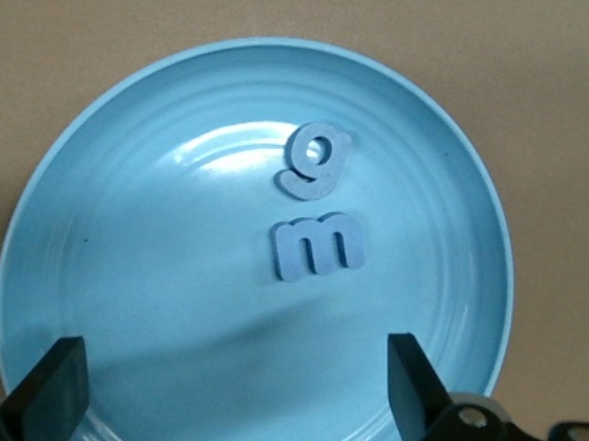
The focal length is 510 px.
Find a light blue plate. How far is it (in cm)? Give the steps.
Pixel: (225, 365)
Opposite edges: (1, 254), (510, 254)
Span in pixels = 510 − 1 = 509 px
Physical span ≈ 19.0 cm
Distance from the camera = focal length × physical span / span in pixels = 510 × 19.0 / 509 = 19.0 cm
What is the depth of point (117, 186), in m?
0.195
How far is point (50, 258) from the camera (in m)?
0.184
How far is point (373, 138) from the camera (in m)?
0.213
